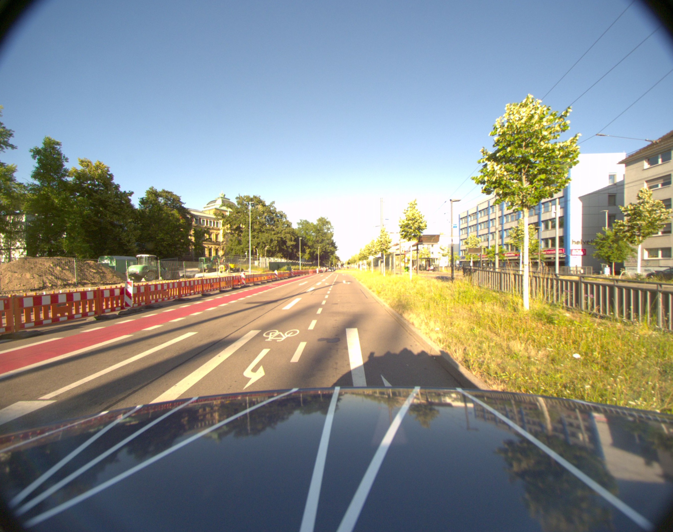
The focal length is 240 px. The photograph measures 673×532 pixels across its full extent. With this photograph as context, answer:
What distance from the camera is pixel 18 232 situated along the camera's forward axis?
124 feet

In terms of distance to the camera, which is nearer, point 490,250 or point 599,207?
point 599,207

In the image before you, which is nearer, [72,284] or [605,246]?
[72,284]

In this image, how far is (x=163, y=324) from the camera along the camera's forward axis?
25.2ft

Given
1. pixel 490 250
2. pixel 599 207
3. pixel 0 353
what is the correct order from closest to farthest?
pixel 0 353 < pixel 599 207 < pixel 490 250

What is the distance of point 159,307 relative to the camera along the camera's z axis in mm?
11536

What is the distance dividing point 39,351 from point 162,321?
2.91 meters

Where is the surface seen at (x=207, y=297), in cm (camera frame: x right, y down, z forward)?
(-808, 179, 1459)

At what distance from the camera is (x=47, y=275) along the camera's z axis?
1513 centimetres

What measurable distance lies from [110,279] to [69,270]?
2314 mm

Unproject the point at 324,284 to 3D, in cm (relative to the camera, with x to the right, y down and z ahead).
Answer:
(-123, 146, 2118)

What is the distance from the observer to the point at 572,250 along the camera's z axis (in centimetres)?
3850

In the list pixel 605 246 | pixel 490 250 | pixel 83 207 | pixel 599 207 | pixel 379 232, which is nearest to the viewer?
pixel 379 232

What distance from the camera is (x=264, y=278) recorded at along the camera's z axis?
2672 cm

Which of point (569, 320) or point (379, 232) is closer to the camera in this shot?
point (569, 320)

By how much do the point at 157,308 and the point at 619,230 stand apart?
1109 inches

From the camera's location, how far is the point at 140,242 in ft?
140

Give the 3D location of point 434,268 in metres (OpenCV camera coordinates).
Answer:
(18.42, 0.03, 44.88)

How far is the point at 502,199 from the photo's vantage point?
6039 mm

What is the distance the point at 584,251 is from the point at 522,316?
4847 centimetres

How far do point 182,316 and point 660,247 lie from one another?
156ft

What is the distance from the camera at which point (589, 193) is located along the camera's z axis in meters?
38.4

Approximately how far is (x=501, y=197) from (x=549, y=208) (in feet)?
167
